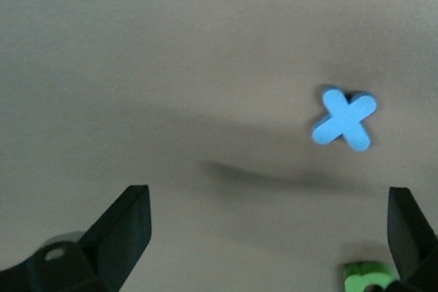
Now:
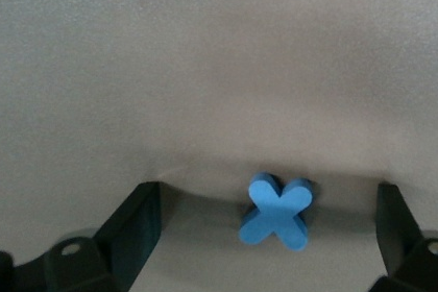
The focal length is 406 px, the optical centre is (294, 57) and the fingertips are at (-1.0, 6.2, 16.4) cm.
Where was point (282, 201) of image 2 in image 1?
[351, 108]
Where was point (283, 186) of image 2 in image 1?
[350, 96]
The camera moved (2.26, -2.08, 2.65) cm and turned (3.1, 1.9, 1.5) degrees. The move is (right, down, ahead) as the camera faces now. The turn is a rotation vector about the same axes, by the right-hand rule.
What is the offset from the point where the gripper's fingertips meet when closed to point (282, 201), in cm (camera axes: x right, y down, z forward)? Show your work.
Match in image 1: (351, 108)
Lens distortion: small
With the camera's turn undone = (351, 108) rotated by (-3.1, -1.9, -1.5) degrees = (339, 129)
Disparity in y = 129 - 201 = -72 px
Pixels from centre = 129 - 57 = 72 px
Depth = (focal length × move down - pixels from centre × move ahead) / disparity = (406 × (-2.08) - 72 × 2.65) / (-72) = (-844.48 - 190.8) / (-72) = -1035.28 / (-72) = 14.4 cm
Right of the camera = (x - centre x) × depth / focal length = (282 - 294) × 14.4 / 406 = -0.4 cm
Down from the camera = (y - centre y) × depth / focal length = (201 - 57) × 14.4 / 406 = 5.1 cm
From the fingertips = (right, down, depth) - fingertips = (-0.4, 5.1, 14.4) - (-1.0, 6.2, 16.4) = (0.6, -1.1, -2.0) cm
Between the fingers? maybe
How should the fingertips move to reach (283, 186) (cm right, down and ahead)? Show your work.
Match in image 1: (350, 96)
Lens distortion: small
With the camera's turn undone = (350, 96) rotated by (-3.1, -1.9, -1.5) degrees = (338, 117)
Disparity in y = 117 - 186 = -69 px
Pixels from centre = 117 - 57 = 60 px
Depth = (focal length × move down - pixels from centre × move ahead) / disparity = (406 × (-2.08) - 60 × 2.65) / (-69) = (-844.48 - 159) / (-69) = -1003.48 / (-69) = 14.5 cm
Right of the camera = (x - centre x) × depth / focal length = (283 - 294) × 14.5 / 406 = -0.4 cm
Down from the camera = (y - centre y) × depth / focal length = (186 - 57) × 14.5 / 406 = 4.6 cm
From the fingertips = (right, down, depth) - fingertips = (-0.4, 4.6, 14.5) - (-1.0, 6.2, 16.4) = (0.6, -1.6, -1.9) cm
Between the fingers? maybe
